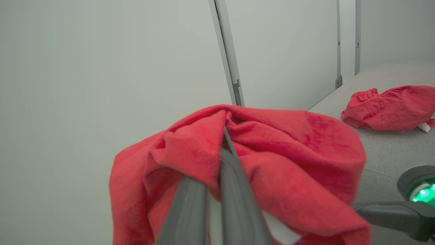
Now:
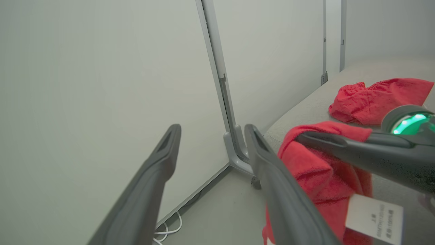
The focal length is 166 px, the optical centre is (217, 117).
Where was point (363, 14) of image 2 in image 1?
[378, 17]
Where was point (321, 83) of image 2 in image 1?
[336, 86]
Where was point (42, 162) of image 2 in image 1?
[74, 160]
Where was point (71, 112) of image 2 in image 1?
[100, 116]
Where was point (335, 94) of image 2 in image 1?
[348, 100]
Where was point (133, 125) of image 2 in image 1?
[154, 128]
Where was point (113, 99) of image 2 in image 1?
[137, 104]
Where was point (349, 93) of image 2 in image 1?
[361, 100]
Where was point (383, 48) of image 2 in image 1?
[400, 51]
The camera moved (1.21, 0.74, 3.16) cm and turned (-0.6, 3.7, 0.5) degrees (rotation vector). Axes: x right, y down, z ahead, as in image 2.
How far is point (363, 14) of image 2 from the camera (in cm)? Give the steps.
In image 1: (378, 17)
Lens distortion: too large to triangulate
Depth by eye ≈ 104.4 cm
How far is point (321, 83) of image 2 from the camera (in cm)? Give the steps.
In image 1: (336, 86)
Lens distortion: small
Without the rotation = (336, 86) rotated by (0.6, -3.7, -0.5) degrees = (320, 85)
Disparity in y = 85 - 83 = 2 px, too small to triangulate
Depth by eye ≈ 143.8 cm
